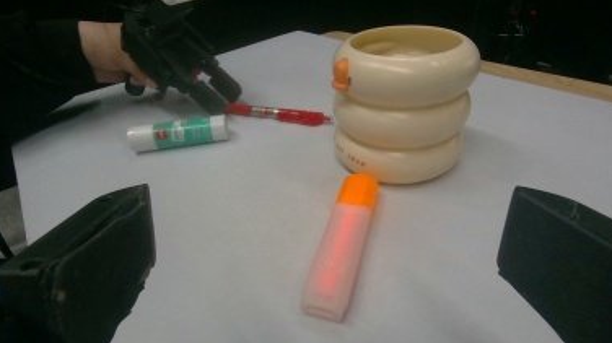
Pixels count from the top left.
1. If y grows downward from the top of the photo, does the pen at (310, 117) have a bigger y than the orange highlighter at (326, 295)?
no
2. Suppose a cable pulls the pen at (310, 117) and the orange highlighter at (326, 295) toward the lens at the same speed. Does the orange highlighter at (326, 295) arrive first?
yes
